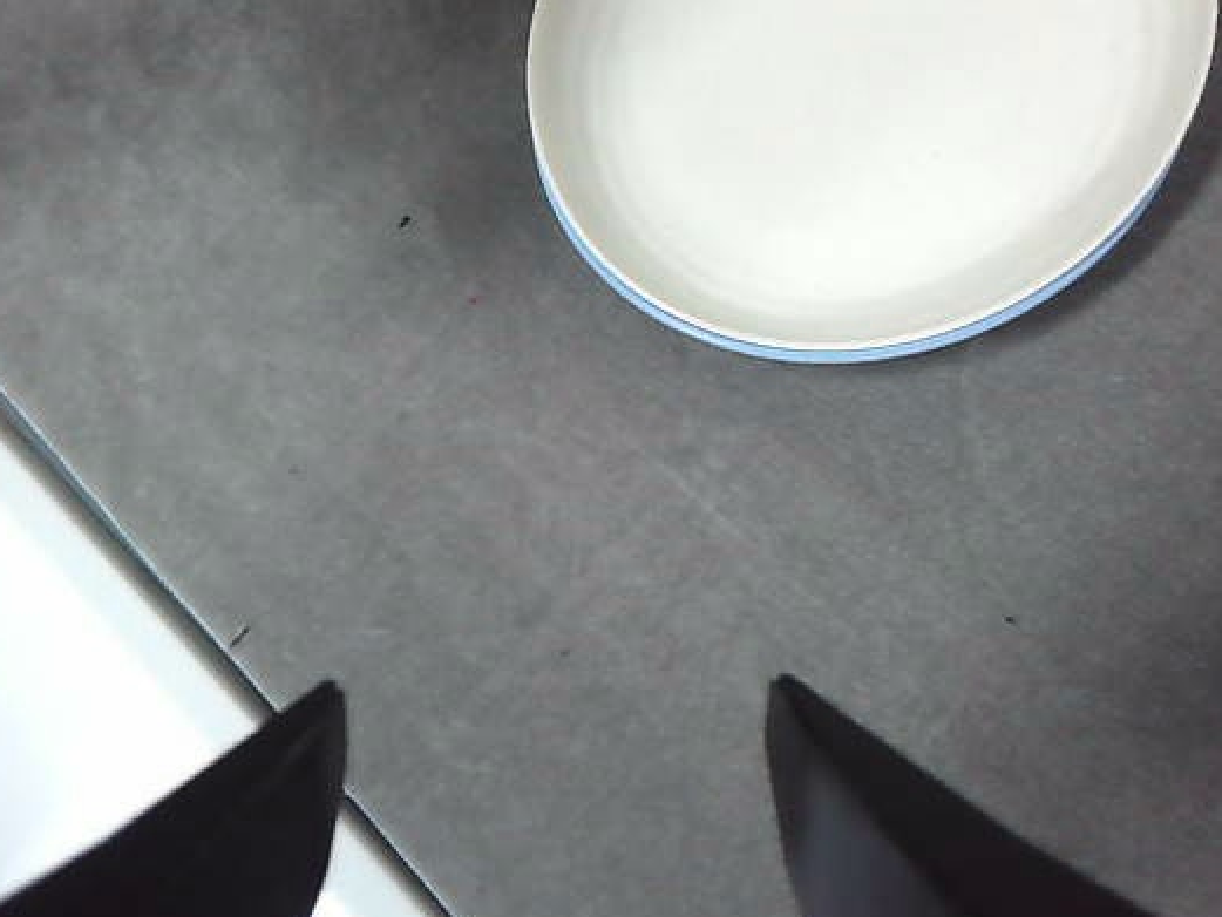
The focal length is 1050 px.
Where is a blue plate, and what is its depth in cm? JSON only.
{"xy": [838, 350], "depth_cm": 30.9}
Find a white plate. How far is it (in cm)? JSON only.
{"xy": [873, 113], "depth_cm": 34.2}
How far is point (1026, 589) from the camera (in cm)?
30.1
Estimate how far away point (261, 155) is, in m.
0.406
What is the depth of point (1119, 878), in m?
0.279
